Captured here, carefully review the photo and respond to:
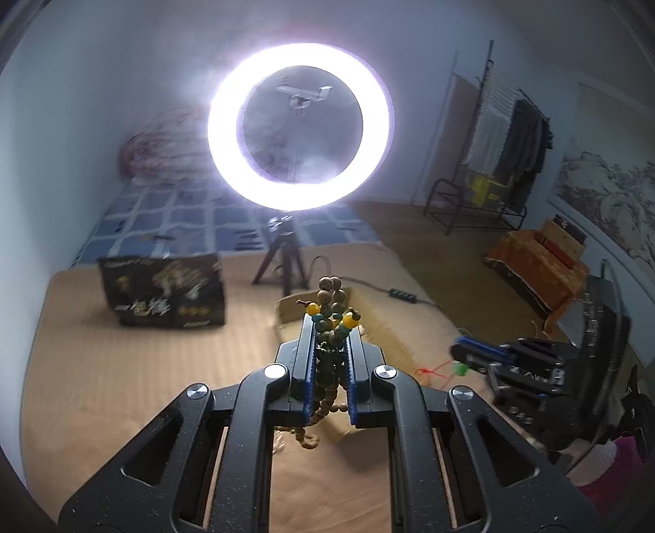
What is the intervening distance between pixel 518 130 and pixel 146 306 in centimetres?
258.4

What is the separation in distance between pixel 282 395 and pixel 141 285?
1.333ft

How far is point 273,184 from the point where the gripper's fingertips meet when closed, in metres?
0.291

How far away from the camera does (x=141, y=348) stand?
33.4 cm

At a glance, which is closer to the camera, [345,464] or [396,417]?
[396,417]

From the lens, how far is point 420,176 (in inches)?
81.84

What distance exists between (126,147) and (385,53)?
5.461 ft

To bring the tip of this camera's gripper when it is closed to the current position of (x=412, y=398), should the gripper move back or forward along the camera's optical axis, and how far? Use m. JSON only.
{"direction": "back", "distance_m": 0.068}

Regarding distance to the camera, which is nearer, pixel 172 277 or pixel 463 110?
pixel 172 277

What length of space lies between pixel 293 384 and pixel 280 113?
0.342 m

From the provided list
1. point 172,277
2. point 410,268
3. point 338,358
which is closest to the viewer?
point 338,358

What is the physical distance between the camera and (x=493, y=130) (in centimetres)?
152.1

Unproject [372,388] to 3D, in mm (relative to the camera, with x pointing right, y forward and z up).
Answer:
(14, 73, -42)

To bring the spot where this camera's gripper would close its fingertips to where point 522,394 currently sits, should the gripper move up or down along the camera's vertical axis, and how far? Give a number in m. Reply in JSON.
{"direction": "down", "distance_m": 0.062}

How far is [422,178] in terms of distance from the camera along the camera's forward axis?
2099mm

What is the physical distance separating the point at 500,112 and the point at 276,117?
2.092 meters

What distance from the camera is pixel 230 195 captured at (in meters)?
0.910

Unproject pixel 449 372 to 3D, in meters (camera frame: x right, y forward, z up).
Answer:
(0.244, 0.430, -0.228)

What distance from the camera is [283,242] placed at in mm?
439

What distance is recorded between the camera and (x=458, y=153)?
2.045m

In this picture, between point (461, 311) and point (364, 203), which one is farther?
point (364, 203)

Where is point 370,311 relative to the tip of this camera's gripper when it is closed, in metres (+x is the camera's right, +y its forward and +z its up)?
(0.079, 0.330, -0.062)

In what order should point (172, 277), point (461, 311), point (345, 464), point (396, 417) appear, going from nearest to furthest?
point (396, 417), point (345, 464), point (172, 277), point (461, 311)

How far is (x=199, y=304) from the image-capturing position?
15.22 inches

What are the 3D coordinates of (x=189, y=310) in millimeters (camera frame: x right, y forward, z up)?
(-241, 384, -89)

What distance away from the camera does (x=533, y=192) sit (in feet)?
7.127

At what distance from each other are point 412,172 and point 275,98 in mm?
1986
